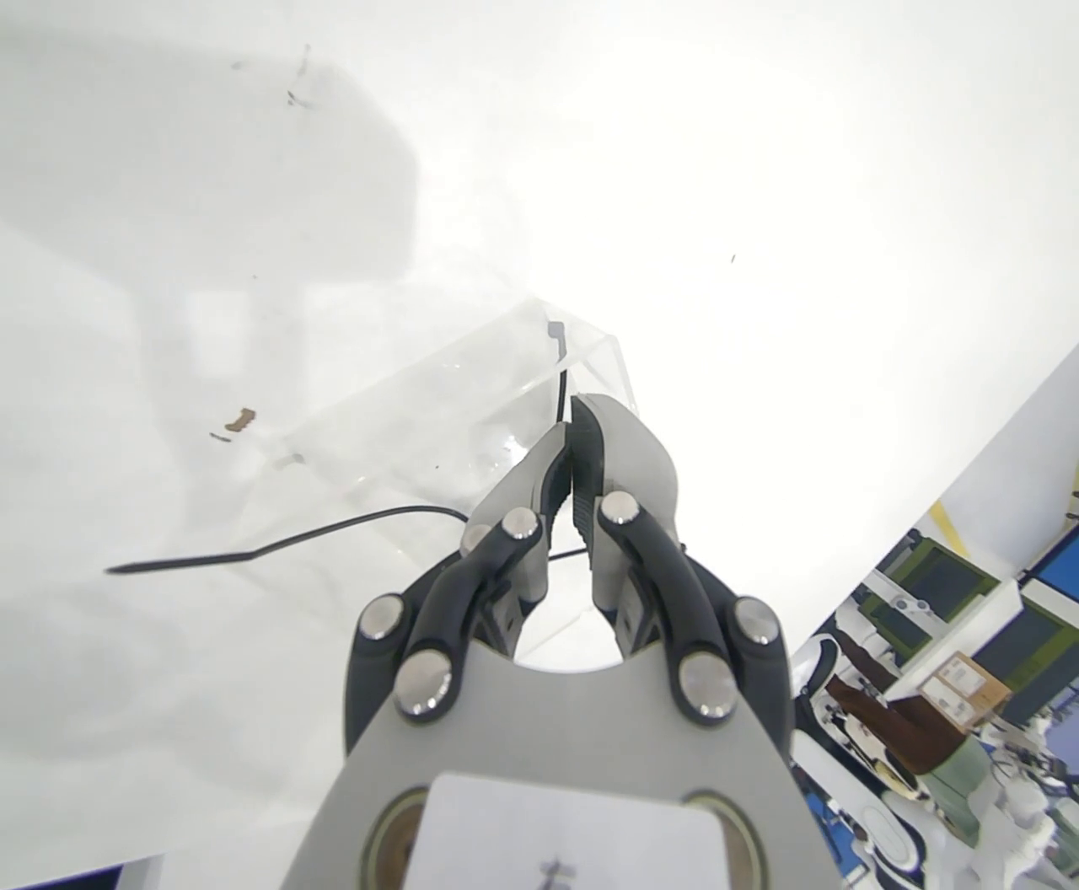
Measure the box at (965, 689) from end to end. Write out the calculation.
Actual size ≈ 22.1 cm
Edges: (942, 713), (985, 671)
Size in pixels = √((985 - 942)² + (713 - 671)²) = 60 px
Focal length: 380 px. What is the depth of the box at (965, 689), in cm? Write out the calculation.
Depth = focal length · actual size / size in pixels = 380 · 22.1 / 60 = 140.0 cm
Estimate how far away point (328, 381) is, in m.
0.11
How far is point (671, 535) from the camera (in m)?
0.08
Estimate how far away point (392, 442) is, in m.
0.12
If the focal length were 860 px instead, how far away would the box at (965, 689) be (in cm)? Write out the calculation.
Depth = focal length · actual size / size in pixels = 860 · 22.1 / 60 = 316.8 cm
